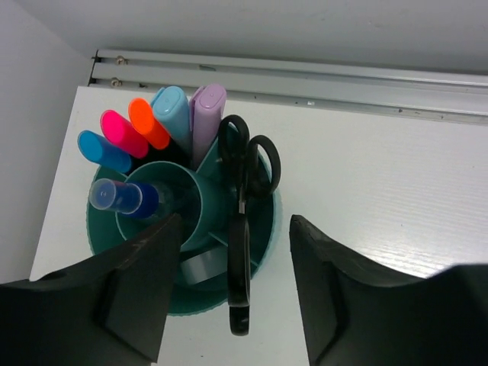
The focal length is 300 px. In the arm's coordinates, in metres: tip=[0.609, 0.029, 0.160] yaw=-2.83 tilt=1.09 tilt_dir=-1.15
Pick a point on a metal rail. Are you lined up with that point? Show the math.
Metal rail: at (305, 80)
Spot straight below the gripper: (272, 231)
Gap right in the image: about 0.039 m
Gap up in the image: about 0.161 m
Image right, in the arm's axes = (cos(yaw), sin(yaw)) = (cos(-2.83), sin(-2.83)) = (-0.952, -0.307)
Image up, in the arm's axes = (-sin(yaw), cos(yaw)) = (0.307, -0.952)
Move = gap right * image right + gap up * image up = 0.039 * (-0.952, -0.307) + 0.161 * (0.307, -0.952) = (0.012, -0.165) m
Goal = tip + move = (0.609, 0.029) + (0.012, -0.165) = (0.621, -0.136) m
Length of the move = sqrt(0.012^2 + (-0.165)^2) = 0.165 m
Lined up (within 0.02 m)? 0.165 >= 0.02, so no
